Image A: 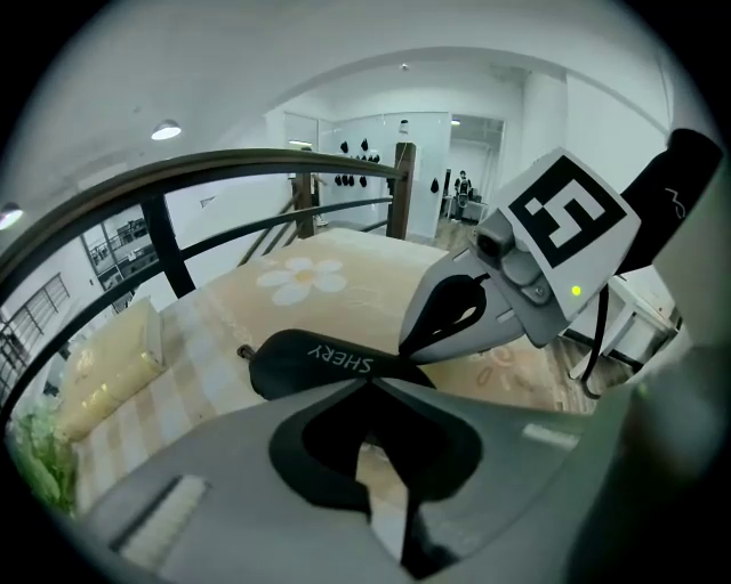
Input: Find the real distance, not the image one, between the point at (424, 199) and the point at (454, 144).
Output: roughly 2.22 m
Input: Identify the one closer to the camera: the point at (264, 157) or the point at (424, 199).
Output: the point at (264, 157)
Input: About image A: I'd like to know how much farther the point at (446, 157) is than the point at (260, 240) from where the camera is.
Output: roughly 0.60 m
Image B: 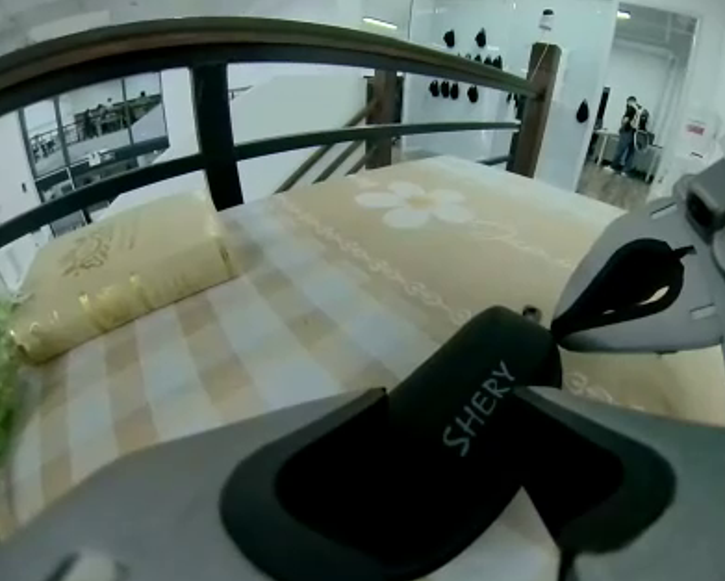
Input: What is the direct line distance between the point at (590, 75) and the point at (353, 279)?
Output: roughly 3.62 m
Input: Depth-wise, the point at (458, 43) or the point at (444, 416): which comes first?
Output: the point at (444, 416)
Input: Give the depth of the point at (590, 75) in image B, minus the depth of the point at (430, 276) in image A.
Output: 1.63 m
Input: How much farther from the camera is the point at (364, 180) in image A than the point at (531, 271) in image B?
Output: 3.01 m
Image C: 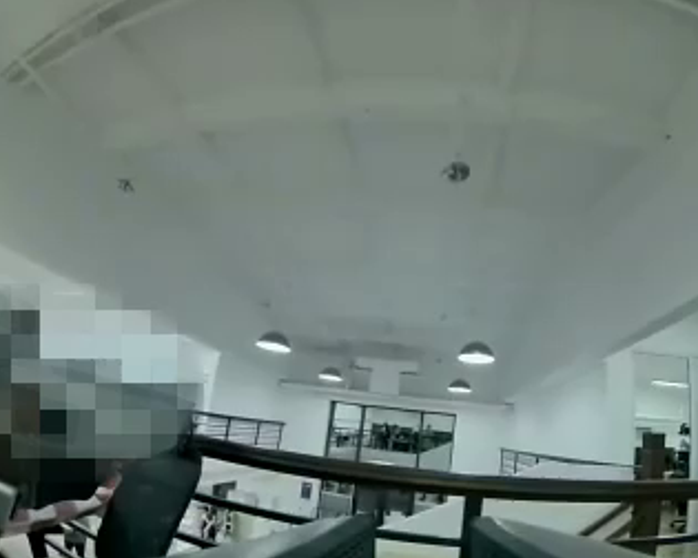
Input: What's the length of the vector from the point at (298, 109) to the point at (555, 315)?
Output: roughly 3.95 m
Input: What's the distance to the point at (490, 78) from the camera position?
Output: roughly 2.28 m
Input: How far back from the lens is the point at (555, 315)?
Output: roughly 4.03 m
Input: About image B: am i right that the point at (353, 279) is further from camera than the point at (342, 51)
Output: no
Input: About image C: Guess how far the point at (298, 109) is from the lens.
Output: roughly 2.95 m
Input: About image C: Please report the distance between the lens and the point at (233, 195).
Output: roughly 4.00 m
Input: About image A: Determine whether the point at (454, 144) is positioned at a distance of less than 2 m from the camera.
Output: no
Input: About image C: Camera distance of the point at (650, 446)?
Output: roughly 1.71 m
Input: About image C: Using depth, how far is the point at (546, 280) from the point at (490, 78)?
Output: roughly 2.77 m
